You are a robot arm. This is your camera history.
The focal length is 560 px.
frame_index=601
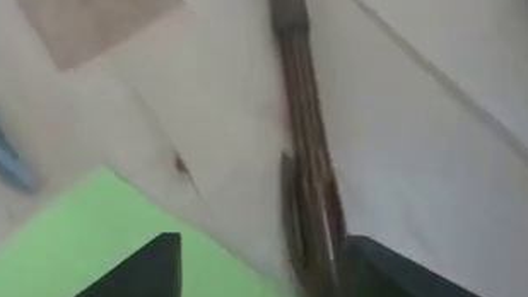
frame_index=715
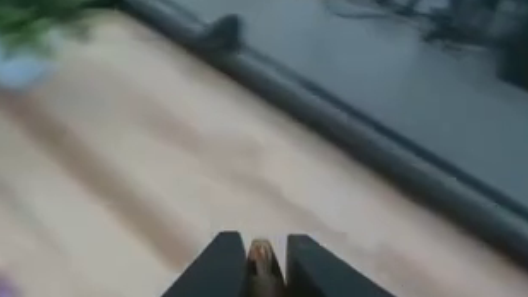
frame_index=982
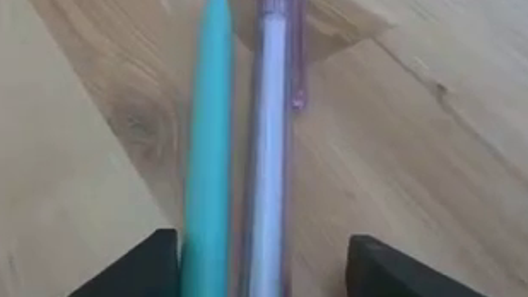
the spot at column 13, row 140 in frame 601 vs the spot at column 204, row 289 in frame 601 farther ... the spot at column 13, row 140 in frame 601
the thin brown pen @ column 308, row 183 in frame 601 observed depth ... 5.8 inches
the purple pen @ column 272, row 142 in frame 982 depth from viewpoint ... 4.3 inches
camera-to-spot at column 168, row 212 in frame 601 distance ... 5.9 inches
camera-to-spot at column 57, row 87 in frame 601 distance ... 6.6 inches
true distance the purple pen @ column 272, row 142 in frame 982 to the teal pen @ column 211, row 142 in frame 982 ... 0.5 inches
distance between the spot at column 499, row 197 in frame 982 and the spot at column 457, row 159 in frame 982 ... 0.4 inches
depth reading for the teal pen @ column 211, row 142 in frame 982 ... 4.1 inches
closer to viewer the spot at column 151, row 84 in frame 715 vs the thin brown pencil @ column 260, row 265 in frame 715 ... the thin brown pencil @ column 260, row 265 in frame 715
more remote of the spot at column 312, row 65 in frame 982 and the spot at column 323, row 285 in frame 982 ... the spot at column 312, row 65 in frame 982
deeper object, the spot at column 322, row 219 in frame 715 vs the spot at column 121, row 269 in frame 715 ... the spot at column 322, row 219 in frame 715
